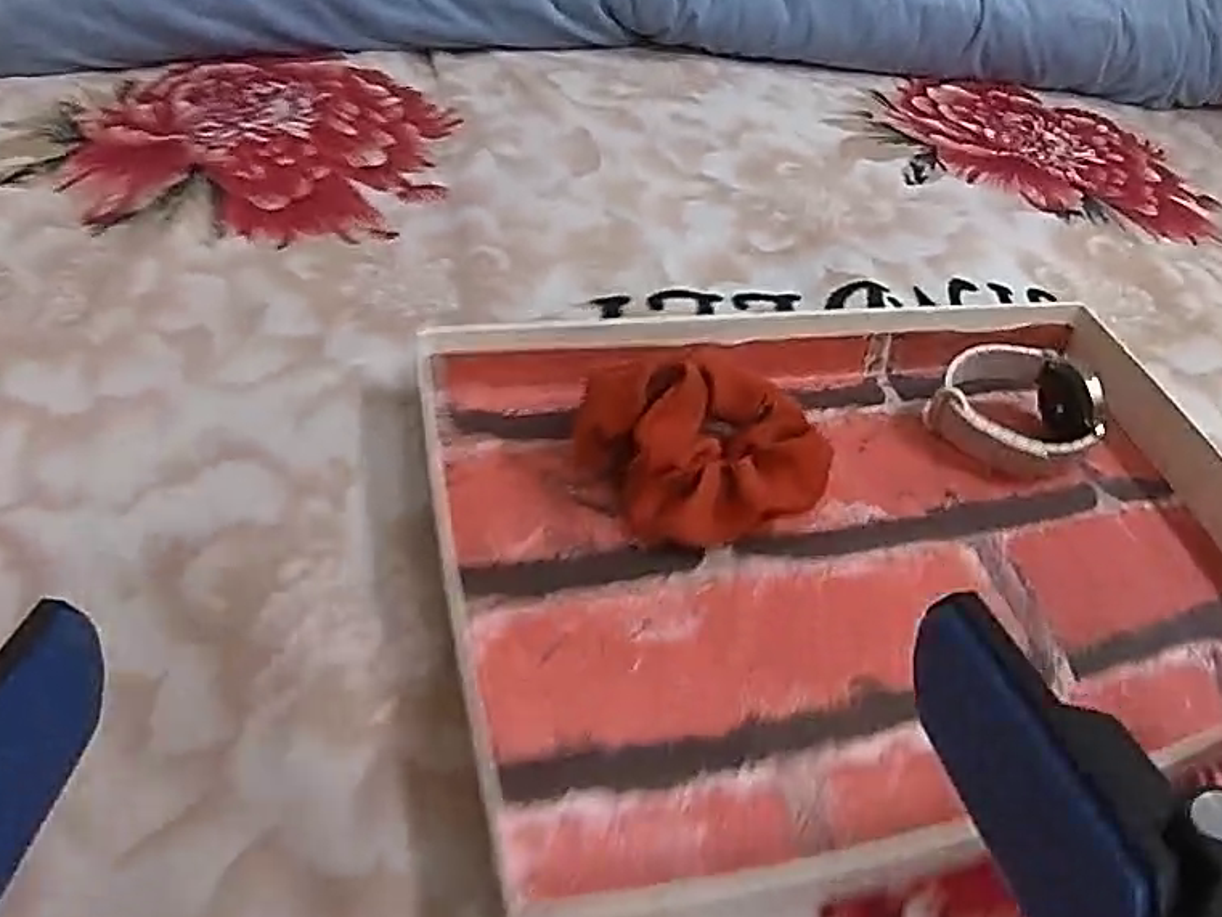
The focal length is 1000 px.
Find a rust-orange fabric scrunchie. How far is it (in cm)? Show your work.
Position in the image: (696, 440)
Edge pixels: (574, 464), (824, 436)
Span in pixels = √((824 - 574)² + (464 - 436)²) = 252 px
Physical span ≈ 9.4 cm
Depth = focal length · physical span / span in pixels = 1000 · 9.4 / 252 = 37.3 cm
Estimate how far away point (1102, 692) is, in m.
0.286
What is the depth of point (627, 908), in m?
0.202
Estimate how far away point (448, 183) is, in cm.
57.2
